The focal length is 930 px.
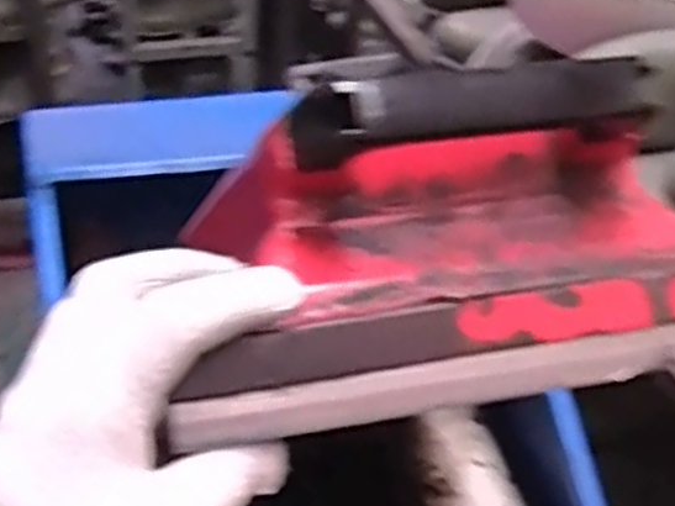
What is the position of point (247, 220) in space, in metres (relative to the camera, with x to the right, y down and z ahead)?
(-0.040, -0.013, 0.404)

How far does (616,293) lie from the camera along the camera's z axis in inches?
14.18

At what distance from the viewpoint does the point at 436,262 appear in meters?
0.388

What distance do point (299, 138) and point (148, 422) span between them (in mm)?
138

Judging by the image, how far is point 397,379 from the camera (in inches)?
13.40

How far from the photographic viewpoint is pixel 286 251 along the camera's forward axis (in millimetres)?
389

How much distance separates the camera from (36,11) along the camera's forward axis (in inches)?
71.37

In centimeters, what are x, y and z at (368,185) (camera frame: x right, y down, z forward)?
(1.2, -2.8, 40.1)

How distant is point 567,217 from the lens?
0.418 metres

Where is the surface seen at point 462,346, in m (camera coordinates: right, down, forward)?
(0.045, 0.035, 0.343)

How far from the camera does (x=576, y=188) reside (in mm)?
428

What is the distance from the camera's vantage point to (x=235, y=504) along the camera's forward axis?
31.8 cm

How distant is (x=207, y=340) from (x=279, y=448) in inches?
2.25

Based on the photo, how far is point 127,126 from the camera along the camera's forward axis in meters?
0.837
